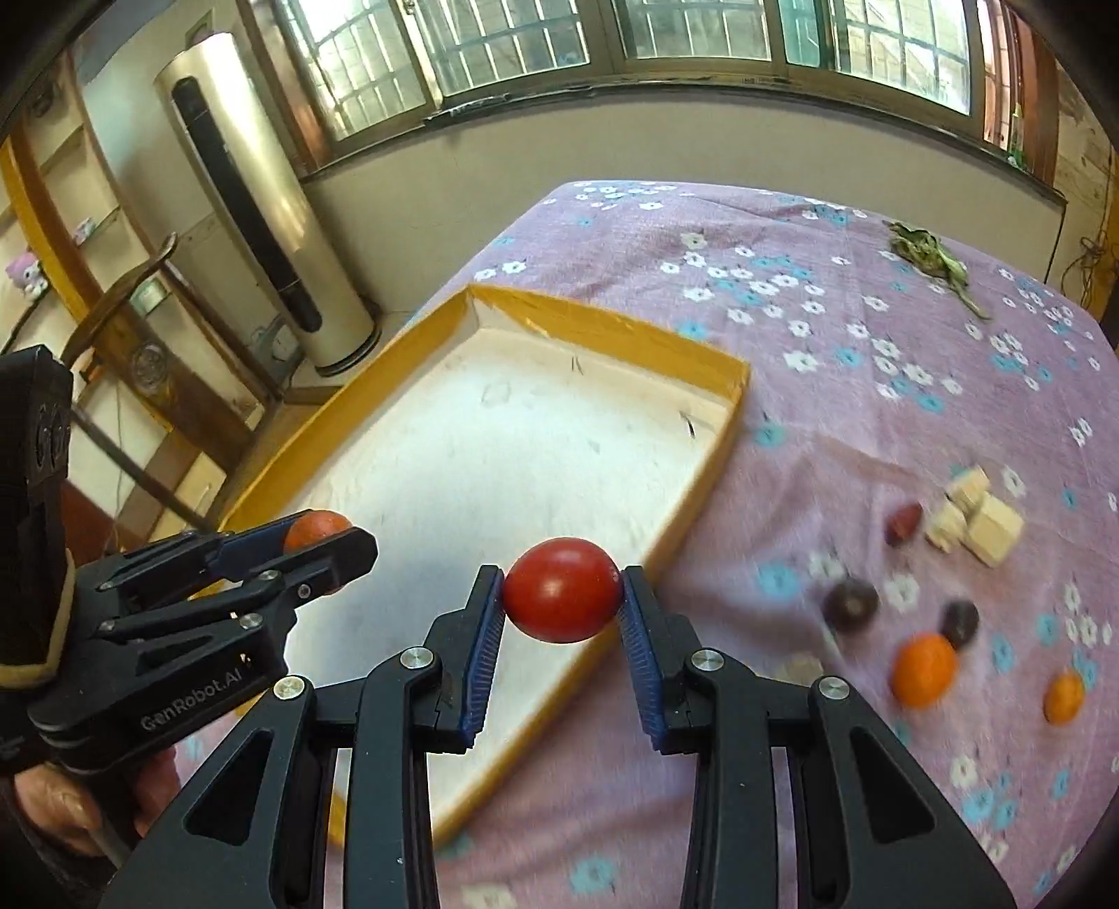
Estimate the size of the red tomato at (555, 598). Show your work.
Real size ≈ 2.9 cm
Opposite edges: (523, 631), (603, 551)
Apparent size = sqrt((603 - 523)^2 + (631 - 551)^2) = 113 px
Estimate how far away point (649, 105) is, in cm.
81.3
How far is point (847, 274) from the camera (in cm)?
30.9
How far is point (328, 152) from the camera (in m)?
1.289
